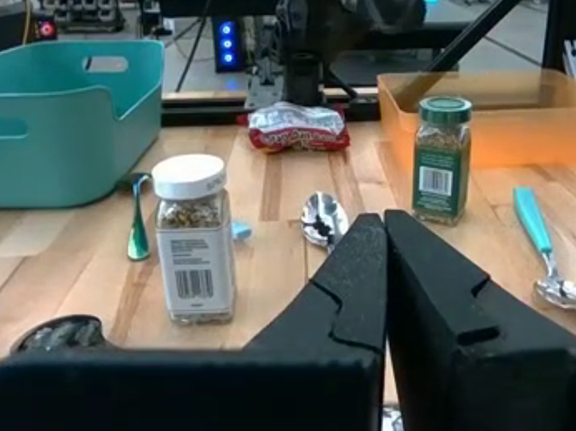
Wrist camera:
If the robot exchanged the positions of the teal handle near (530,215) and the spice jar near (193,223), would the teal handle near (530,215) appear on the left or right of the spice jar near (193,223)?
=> left
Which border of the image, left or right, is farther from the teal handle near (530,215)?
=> left
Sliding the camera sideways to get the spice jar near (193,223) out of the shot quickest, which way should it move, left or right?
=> right
